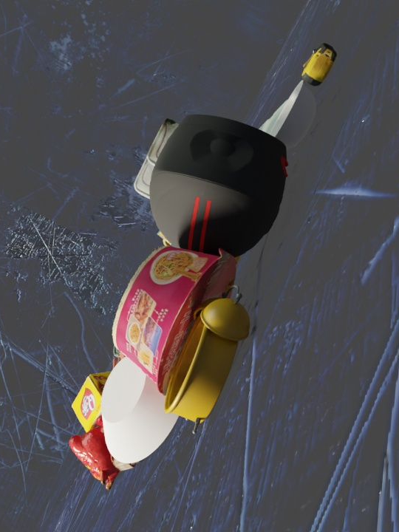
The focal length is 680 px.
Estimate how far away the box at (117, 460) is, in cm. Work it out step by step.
Opposite edges: (141, 374), (129, 469)
Physical span: about 13.4 cm
Span in the image = sqrt((141 - 129)^2 + (469 - 374)^2) = 96 px
Depth = focal length * physical span / span in the image = 680 * 13.4 / 96 = 94.9 cm
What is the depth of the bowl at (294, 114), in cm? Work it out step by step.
Opposite edges: (310, 86), (271, 135)
Physical span: about 9.0 cm
Span in the image = sqrt((310 - 271)^2 + (135 - 86)^2) = 63 px
Depth = focal length * physical span / span in the image = 680 * 9.0 / 63 = 97.1 cm
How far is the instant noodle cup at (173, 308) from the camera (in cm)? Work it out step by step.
Opposite edges: (226, 252), (146, 375)
Physical span: about 17.1 cm
Span in the image = sqrt((226 - 146)^2 + (375 - 252)^2) = 147 px
Depth = focal length * physical span / span in the image = 680 * 17.1 / 147 = 79.1 cm
